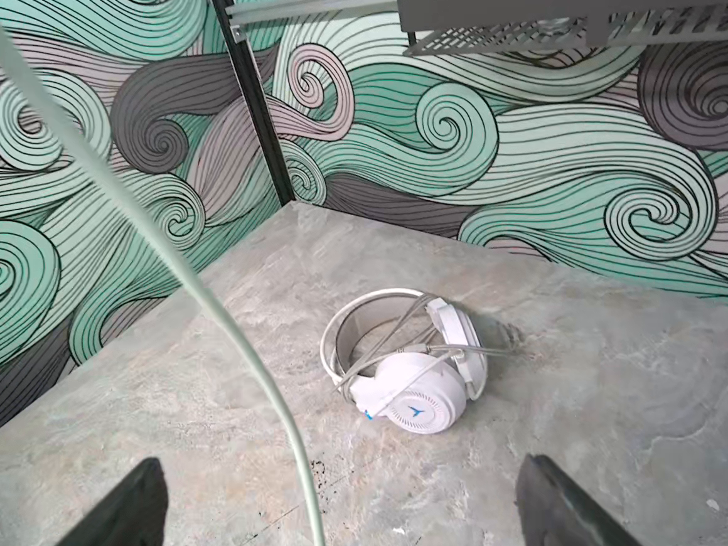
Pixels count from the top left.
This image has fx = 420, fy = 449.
> How far ahead, along the approach direction, is the white headphones at column 426, row 377 from the gripper fingers?
a) 14.7 cm b) 26.0 cm c) 46.0 cm
b)
> What's the sideways correction so the jaws line up with the white headphones at column 426, row 377?
a) right 9.0 cm b) left 9.0 cm
a)
